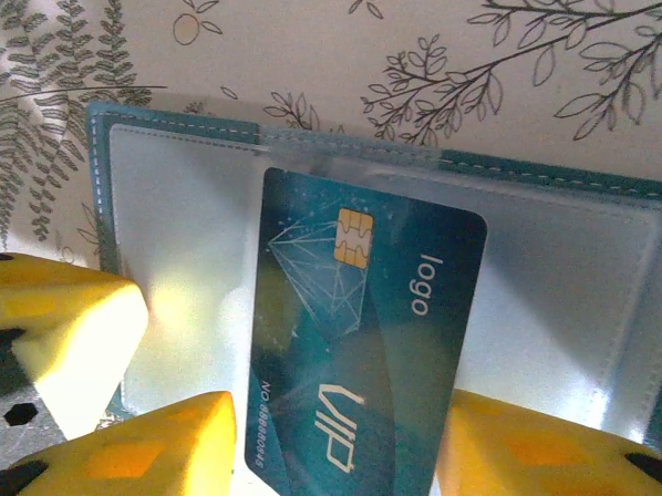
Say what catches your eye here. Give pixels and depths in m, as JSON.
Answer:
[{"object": "dark blue credit card", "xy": [359, 337], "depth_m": 0.091}, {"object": "pocket", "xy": [347, 154], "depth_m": 0.100}]

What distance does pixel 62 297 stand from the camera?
0.356 feet

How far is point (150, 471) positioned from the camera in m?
0.06

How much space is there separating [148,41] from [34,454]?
0.340 ft

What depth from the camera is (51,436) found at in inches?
3.93

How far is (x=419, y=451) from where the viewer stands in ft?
0.29

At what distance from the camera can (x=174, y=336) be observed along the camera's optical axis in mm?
131

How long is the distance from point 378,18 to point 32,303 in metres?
0.10

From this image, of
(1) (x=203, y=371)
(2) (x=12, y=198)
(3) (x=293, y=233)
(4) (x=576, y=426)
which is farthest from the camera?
(2) (x=12, y=198)

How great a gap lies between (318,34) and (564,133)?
5.8 cm

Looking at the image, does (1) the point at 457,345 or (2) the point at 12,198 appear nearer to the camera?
(1) the point at 457,345

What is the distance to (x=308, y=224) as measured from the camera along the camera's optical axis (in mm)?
94

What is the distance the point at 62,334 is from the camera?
0.10m

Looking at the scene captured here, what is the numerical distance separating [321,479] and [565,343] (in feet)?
0.21

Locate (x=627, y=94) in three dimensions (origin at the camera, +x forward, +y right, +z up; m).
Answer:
(0.079, 0.054, 0.028)

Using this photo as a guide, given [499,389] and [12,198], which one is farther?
[12,198]

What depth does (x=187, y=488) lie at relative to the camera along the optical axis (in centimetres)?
6.5

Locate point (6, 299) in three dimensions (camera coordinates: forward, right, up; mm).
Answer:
(101, -77, -12)
